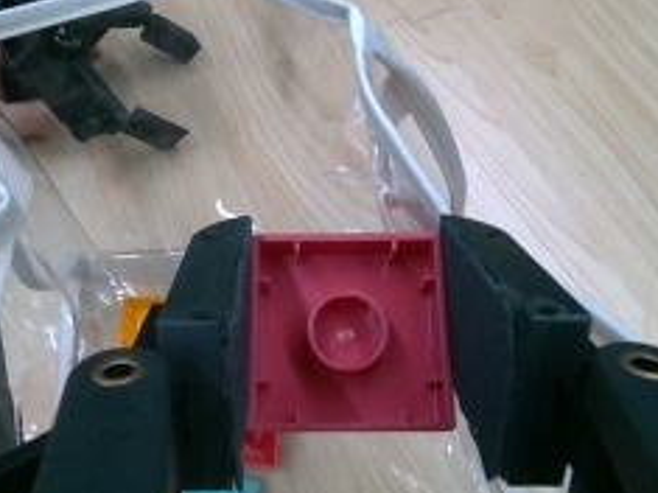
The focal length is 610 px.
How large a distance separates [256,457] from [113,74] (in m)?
0.303

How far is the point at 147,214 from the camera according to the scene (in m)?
0.396

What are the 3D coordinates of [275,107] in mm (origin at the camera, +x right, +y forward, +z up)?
(-39, 437, 101)

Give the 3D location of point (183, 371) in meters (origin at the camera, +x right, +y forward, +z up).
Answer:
(-0.017, 0.072, -0.015)

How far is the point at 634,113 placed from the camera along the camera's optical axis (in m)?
0.435

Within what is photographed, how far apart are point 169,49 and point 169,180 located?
0.367ft

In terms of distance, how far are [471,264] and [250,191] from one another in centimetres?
32.9

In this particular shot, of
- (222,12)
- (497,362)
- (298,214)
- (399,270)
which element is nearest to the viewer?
(497,362)

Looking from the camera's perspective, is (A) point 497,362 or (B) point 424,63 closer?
(A) point 497,362

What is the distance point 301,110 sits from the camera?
0.435m

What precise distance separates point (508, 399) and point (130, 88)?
1.405ft

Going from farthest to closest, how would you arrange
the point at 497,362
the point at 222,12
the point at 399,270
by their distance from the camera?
1. the point at 222,12
2. the point at 399,270
3. the point at 497,362

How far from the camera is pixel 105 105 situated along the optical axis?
1.213ft

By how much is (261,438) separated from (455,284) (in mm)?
249

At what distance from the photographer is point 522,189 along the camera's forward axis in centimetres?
40.8

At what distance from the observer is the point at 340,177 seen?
1.347 ft

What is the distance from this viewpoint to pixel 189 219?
0.394 m

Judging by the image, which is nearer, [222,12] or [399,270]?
[399,270]

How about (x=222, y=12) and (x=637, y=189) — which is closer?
(x=637, y=189)

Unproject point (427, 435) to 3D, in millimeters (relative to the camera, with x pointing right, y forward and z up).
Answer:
(52, 338, -102)

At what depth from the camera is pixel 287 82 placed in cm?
44.7

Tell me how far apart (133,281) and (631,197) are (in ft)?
1.064

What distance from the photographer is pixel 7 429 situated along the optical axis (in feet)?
1.096
